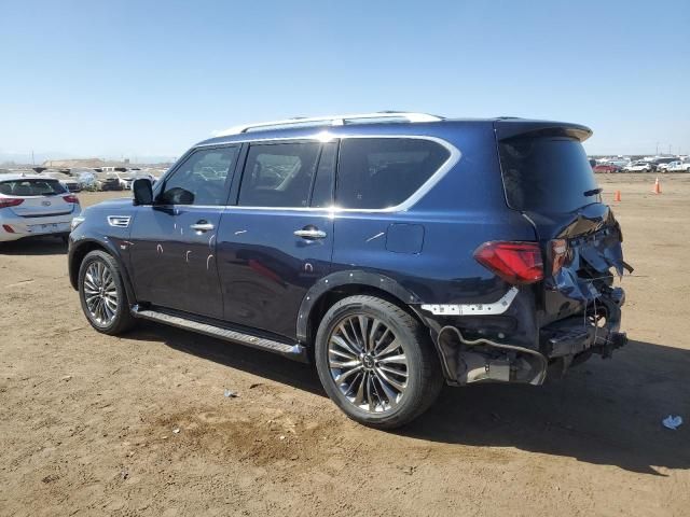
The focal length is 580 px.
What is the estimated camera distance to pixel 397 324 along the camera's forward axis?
11.6 feet

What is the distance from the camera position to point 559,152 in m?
3.71

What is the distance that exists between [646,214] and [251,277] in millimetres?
16992

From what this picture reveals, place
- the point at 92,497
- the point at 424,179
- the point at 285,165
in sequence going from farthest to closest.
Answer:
the point at 285,165
the point at 424,179
the point at 92,497

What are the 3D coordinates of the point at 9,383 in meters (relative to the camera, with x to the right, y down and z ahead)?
(-2.64, 0.99, 4.56)

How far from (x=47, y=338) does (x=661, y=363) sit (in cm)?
566

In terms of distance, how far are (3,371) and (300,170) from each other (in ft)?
9.93

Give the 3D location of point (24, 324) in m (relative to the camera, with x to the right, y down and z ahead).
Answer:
(-3.43, 0.71, 6.19)

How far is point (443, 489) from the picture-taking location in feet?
10.1

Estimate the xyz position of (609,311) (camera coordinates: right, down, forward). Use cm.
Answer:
(176, 35, 385)

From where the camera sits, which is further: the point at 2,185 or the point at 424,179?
the point at 2,185

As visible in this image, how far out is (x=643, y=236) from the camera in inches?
504

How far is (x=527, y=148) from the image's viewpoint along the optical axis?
11.5ft

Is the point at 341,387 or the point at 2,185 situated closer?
the point at 341,387

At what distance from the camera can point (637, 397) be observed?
4.25 meters

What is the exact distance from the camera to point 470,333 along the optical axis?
331 cm

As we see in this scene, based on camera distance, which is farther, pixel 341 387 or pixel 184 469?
pixel 341 387

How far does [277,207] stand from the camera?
14.0ft

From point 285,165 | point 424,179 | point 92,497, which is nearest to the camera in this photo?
point 92,497

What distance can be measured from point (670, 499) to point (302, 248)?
2568 millimetres

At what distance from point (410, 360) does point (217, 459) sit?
1284 mm

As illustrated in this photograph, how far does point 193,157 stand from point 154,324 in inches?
79.6

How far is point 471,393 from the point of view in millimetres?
4391
